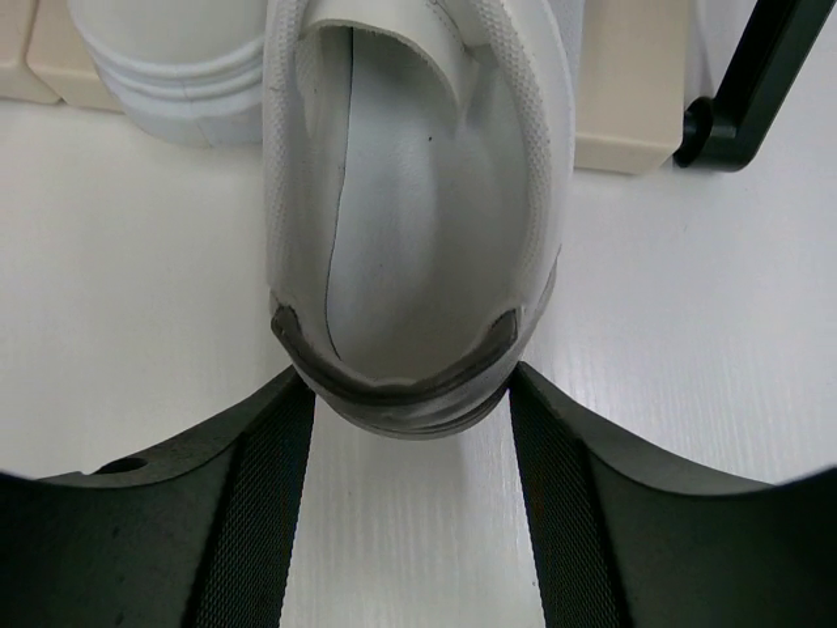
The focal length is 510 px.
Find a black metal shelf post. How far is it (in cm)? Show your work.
Location: (727, 124)
Endpoints: (728, 67), (785, 97)
Size in pixels = sqrt((785 - 728)^2 + (97 - 67)^2) = 64 px
True size ≈ 2.3 cm
Distance from the camera = focal length * true size / size in pixels = 510 * 2.3 / 64 = 18.3 cm
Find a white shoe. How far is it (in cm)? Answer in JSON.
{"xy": [373, 330], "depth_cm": 18.0}
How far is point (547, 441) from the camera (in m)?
0.103
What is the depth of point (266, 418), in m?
0.100
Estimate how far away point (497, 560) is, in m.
0.186
